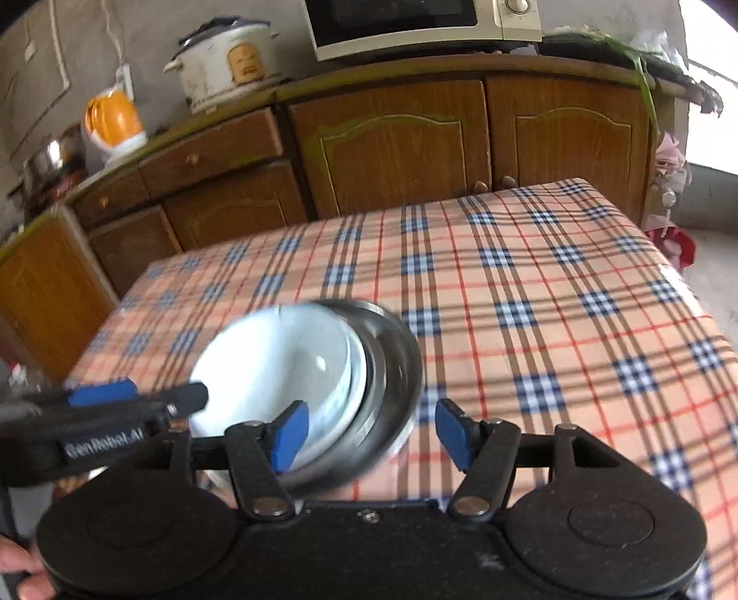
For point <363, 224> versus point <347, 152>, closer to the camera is point <363, 224>.
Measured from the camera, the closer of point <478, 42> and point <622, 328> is point <622, 328>.
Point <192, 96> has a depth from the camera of 65.7 cm.
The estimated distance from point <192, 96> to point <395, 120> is 54.8 cm.
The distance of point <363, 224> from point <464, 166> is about 27.4 cm.
